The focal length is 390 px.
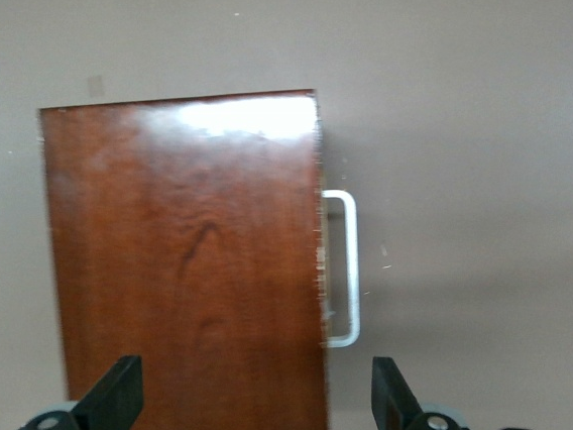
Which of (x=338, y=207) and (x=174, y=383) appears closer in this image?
(x=174, y=383)

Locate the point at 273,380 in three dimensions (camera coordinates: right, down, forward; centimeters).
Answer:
(-1.2, 15.5, 36.5)

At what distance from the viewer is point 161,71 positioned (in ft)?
1.824

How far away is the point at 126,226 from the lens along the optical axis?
0.361m

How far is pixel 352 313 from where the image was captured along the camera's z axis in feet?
1.343

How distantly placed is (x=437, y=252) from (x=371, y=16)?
0.339 meters

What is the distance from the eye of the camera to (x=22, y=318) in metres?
0.600

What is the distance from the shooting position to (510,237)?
54.5 cm

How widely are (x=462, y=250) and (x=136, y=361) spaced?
50.5 centimetres

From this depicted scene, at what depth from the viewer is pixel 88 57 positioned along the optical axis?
561 mm

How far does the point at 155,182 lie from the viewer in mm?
356

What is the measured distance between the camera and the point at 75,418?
0.114 metres

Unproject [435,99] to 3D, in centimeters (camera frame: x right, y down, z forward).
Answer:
(20.4, -15.8, 53.7)

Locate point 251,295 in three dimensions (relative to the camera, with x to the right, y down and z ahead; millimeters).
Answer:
(-32, 74, 359)

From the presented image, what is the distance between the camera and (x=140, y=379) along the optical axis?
15.6cm

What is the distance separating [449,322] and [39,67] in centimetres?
70.1

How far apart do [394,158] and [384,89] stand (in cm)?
9.7

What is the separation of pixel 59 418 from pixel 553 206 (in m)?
0.614

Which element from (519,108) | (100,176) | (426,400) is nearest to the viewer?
(100,176)

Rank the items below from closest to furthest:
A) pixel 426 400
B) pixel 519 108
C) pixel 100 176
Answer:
pixel 100 176 → pixel 519 108 → pixel 426 400

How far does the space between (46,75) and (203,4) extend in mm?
252

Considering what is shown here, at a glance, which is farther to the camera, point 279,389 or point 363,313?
point 363,313
